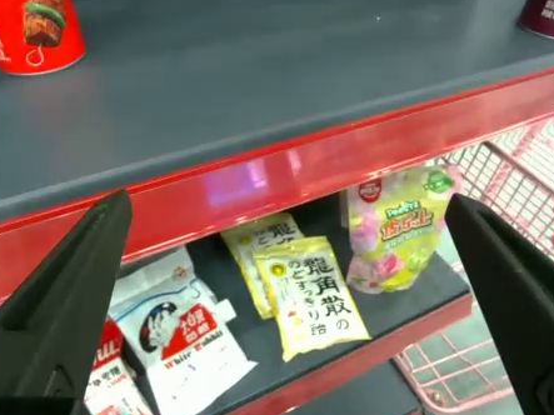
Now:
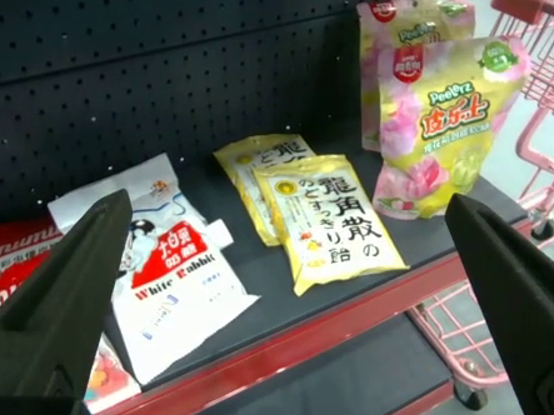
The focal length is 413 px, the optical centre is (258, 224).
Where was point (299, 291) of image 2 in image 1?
[286, 359]
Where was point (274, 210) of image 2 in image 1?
[268, 289]
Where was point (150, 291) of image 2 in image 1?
[175, 362]
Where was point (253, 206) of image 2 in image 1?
[252, 284]
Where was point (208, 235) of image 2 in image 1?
[217, 314]
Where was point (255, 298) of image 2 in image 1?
[254, 364]
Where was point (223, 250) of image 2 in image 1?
[228, 323]
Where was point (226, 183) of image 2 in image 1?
[231, 261]
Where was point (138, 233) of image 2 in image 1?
[164, 313]
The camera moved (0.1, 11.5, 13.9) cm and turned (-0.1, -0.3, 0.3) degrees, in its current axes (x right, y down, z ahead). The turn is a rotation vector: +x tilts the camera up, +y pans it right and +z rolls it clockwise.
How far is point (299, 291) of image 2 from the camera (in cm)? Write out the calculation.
Same point in image 1: (286, 359)
Lens distortion: small
Corrected for the turn = (286, 359) rotated by (0.1, 0.3, -0.3) degrees = (289, 358)
Disparity in y = 358 - 291 = 67 px
Pixels from centre = 358 - 224 = 134 px
Depth = (focal length · move down - pixels from centre · move ahead) / disparity = (413 · 11.5 - 134 · 13.9) / 67 = (4749.5 - 1862.6) / 67 = 2886.9 / 67 = 43.1 cm
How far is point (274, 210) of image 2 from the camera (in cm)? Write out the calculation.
Same point in image 1: (268, 289)
Lens distortion: small
Corrected for the turn = (268, 289) rotated by (0.1, 0.3, -0.3) degrees = (270, 288)
Disparity in y = 288 - 210 = 78 px
Pixels from centre = 288 - 224 = 64 px
Depth = (focal length · move down - pixels from centre · move ahead) / disparity = (413 · 11.5 - 64 · 13.9) / 78 = (4749.5 - 889.6) / 78 = 3859.9 / 78 = 49.5 cm
